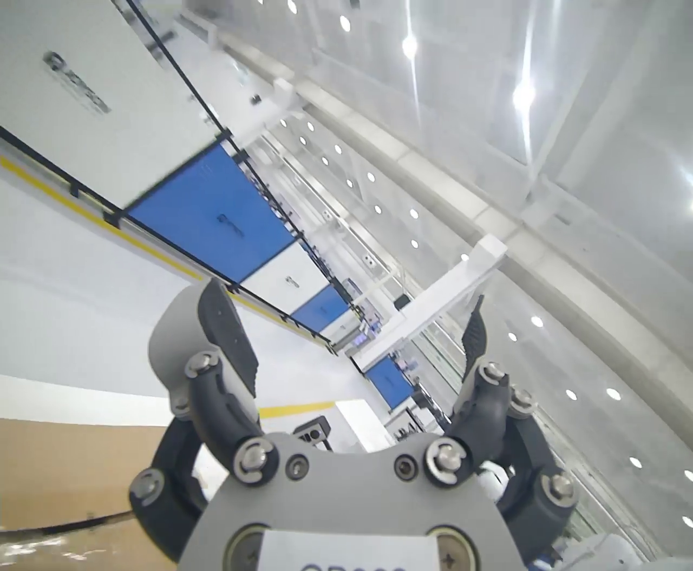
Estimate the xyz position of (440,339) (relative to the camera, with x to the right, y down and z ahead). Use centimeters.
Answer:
(237.7, 144.8, 694.5)

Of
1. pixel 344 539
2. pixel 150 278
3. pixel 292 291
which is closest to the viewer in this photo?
pixel 344 539

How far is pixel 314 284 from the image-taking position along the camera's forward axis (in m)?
4.184

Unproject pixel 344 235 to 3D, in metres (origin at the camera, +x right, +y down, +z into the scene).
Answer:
(-0.210, -1.367, 7.044)

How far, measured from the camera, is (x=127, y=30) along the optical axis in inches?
49.48

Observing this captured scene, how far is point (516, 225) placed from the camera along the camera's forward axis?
433.6cm

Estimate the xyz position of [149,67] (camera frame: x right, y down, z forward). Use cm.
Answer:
(-123.0, -131.6, 143.7)

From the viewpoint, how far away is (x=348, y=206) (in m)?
7.171

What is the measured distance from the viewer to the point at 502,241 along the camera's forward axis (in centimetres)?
432.2

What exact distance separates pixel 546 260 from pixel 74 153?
5.541 meters

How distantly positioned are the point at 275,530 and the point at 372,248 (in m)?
7.076

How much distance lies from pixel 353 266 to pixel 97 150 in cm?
568.4

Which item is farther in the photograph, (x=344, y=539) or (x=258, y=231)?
(x=258, y=231)

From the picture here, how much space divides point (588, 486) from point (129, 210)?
9400mm

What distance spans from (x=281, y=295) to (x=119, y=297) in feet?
7.803

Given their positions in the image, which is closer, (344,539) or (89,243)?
(344,539)

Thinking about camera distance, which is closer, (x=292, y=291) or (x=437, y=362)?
(x=292, y=291)

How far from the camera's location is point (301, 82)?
598.9 centimetres

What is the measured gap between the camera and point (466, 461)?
2.39 inches

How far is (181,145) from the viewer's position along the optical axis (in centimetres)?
184.8

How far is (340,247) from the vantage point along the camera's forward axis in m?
6.995

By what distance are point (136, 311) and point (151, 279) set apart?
1.432ft

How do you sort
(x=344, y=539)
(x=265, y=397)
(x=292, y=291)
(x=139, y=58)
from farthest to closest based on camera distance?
(x=292, y=291) → (x=265, y=397) → (x=139, y=58) → (x=344, y=539)
